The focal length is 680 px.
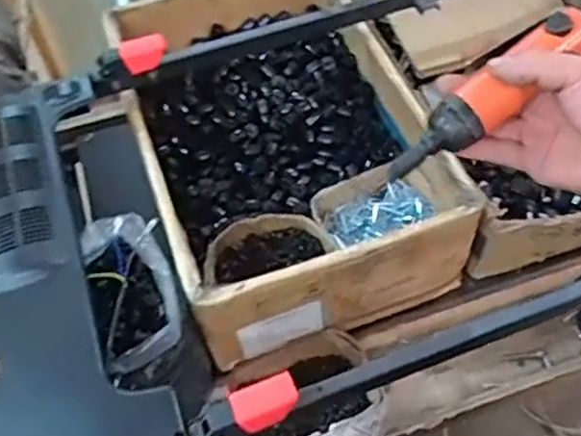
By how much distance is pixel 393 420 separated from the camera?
798 mm

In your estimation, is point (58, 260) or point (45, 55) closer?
point (58, 260)

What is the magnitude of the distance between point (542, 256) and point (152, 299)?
491 mm

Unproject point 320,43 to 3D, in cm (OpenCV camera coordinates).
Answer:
(4.8, -27.4, 105.7)

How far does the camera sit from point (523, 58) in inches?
18.62

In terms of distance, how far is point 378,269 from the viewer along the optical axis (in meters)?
0.775

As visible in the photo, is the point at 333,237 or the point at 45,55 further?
the point at 45,55

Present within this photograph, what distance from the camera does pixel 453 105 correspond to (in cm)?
49.2

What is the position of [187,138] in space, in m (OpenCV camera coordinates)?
(-0.152, -0.118, 1.001)

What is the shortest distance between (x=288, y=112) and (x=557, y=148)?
561 millimetres

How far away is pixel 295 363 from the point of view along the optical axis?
0.846 metres

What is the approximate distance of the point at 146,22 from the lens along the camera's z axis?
1030mm

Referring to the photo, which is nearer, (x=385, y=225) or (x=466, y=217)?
(x=466, y=217)

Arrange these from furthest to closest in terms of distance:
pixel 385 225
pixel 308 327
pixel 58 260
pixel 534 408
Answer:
pixel 534 408
pixel 385 225
pixel 308 327
pixel 58 260

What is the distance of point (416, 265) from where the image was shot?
78.5 centimetres

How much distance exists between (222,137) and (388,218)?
0.905 feet

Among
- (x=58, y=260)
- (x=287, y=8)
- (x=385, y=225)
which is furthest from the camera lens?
(x=287, y=8)

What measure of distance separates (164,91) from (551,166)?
68.7 centimetres

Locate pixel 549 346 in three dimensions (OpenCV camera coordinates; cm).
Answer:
(33.4, 16.5, 87.1)

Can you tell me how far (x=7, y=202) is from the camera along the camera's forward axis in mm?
736

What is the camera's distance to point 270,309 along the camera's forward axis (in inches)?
29.59

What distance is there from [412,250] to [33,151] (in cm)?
43.6

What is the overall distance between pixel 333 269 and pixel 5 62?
1.843ft
